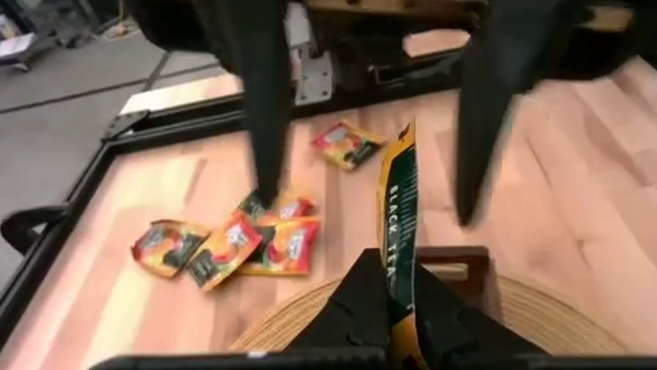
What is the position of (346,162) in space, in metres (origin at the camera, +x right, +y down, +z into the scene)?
(0.021, -0.024, 0.451)

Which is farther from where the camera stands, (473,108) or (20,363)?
(20,363)

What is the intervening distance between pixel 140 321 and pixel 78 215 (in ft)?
0.65

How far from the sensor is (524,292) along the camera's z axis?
0.30m

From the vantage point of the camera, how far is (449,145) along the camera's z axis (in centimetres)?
43.7

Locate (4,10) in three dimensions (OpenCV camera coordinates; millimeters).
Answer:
(-2445, -1318, 3273)

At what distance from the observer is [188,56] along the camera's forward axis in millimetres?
2789

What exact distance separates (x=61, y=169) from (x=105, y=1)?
1745mm

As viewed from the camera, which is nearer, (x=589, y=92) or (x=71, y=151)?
(x=589, y=92)

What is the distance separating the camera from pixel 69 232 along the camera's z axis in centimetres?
48.9

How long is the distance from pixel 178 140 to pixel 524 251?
455 millimetres

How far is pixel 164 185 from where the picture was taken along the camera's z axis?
0.51 metres

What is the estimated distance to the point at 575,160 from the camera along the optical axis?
1.248ft

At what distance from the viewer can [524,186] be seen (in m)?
0.37

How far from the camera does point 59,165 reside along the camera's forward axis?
2.18 m

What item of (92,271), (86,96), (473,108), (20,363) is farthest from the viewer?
(86,96)

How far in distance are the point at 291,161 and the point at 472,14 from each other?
0.35 metres

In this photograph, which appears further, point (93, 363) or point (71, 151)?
point (71, 151)

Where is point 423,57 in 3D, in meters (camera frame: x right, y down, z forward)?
(0.129, -0.172, 0.545)

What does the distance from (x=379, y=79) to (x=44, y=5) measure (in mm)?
4006

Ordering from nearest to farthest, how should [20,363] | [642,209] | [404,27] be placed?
[404,27] < [642,209] < [20,363]

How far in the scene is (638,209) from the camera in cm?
32.6

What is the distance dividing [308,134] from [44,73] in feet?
11.22
